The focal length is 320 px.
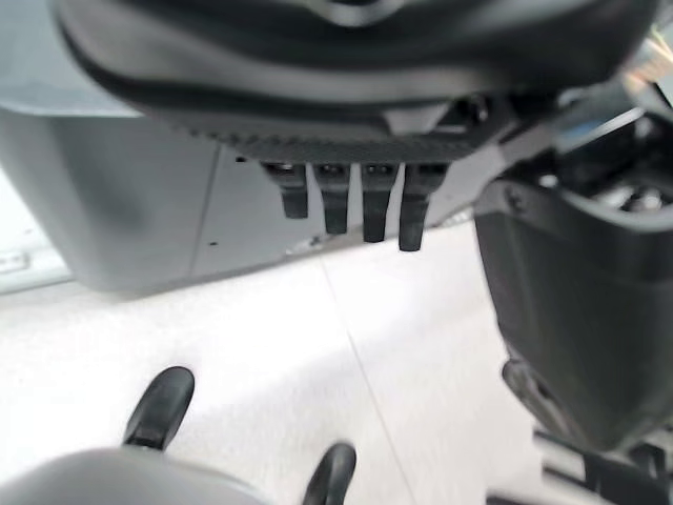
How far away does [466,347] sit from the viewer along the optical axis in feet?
2.654

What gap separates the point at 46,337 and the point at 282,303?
350 millimetres

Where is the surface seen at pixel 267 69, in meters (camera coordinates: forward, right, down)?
(0.051, -0.014, -0.030)

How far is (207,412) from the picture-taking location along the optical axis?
515 mm

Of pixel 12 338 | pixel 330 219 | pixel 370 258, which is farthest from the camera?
pixel 370 258

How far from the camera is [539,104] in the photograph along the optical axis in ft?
0.184

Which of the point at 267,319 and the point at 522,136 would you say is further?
the point at 267,319

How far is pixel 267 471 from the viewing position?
52.2 cm

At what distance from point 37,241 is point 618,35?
653mm

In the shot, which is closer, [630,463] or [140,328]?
[630,463]

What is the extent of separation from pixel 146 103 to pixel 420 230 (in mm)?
100

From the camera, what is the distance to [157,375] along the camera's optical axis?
0.502 m

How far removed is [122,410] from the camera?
471 millimetres

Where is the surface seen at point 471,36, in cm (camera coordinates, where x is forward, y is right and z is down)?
(4.6, 1.7, -3.2)

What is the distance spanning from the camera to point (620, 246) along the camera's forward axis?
0.174 feet

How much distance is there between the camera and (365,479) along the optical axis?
0.582 m

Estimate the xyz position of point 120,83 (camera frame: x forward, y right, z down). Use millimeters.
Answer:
(53, -39, -29)

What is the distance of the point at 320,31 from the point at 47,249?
1.999 ft

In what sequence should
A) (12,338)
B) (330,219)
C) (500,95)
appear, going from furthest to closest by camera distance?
(12,338)
(330,219)
(500,95)

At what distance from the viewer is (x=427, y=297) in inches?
31.79

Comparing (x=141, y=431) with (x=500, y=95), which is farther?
(x=141, y=431)

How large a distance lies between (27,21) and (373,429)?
683 millimetres

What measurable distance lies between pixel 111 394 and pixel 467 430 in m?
0.687
